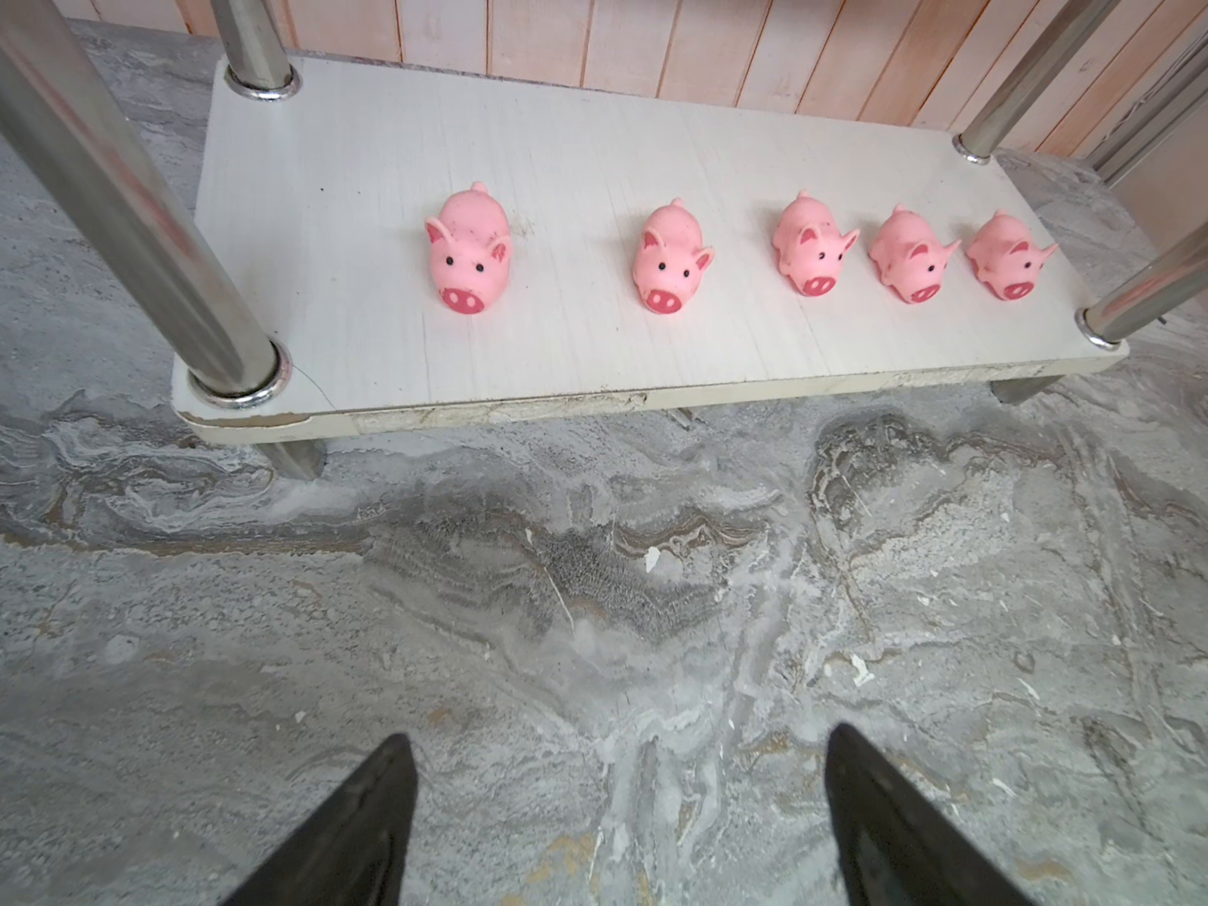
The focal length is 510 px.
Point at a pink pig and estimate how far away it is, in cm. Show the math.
Pixel: (471, 224)
Endpoints: (431, 252), (510, 244)
Size in the image = √((510 − 431)² + (252 − 244)²) = 79 px
Real size ≈ 3.0 cm
Distance = focal length × real size / size in the image = 510 × 3.0 / 79 = 19.4 cm
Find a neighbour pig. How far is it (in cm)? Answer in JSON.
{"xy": [1005, 253], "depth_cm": 28.8}
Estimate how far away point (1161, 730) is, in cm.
27.9
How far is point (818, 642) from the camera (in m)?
0.255
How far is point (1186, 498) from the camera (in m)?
0.363
